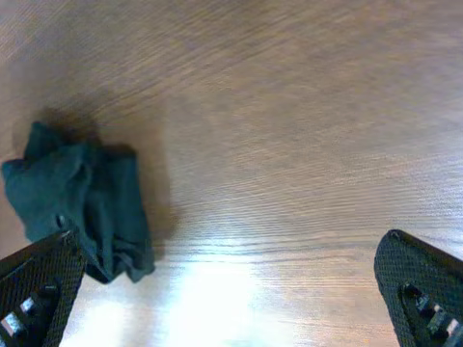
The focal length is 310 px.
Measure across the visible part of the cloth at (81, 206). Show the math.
True size ≈ 15.9 cm
Endpoints: (5, 180), (148, 229)
Size in the image = √((148 − 5)² + (229 − 180)²) = 151 px
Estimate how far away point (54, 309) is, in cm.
8.4
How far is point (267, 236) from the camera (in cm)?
27.6
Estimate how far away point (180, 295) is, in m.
0.367
